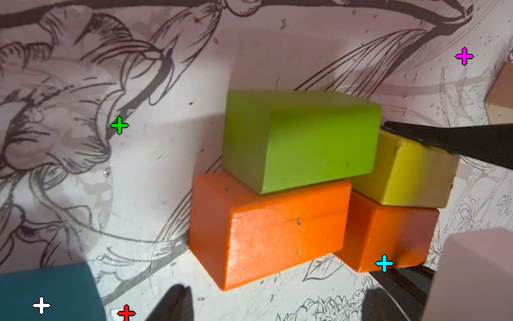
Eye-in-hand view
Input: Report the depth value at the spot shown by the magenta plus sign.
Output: Approximately 23.6 cm.
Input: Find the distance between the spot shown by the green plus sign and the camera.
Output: Approximately 12.6 cm.
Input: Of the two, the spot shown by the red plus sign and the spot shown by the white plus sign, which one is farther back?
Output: The spot shown by the red plus sign.
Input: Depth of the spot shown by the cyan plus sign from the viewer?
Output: Approximately 17.3 cm.
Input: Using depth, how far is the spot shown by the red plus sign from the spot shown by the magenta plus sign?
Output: Approximately 24.3 cm.
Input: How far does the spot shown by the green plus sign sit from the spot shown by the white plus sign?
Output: Approximately 5.2 cm.
